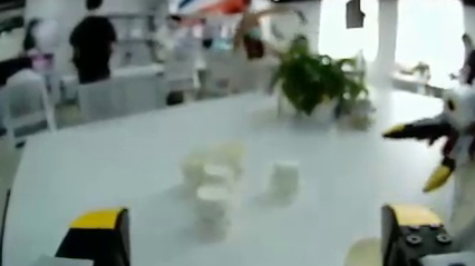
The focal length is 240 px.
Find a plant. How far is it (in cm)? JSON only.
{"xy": [312, 79], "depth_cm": 81.2}
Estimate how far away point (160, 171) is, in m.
0.568
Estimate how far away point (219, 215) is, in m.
0.353
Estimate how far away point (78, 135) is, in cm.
75.3
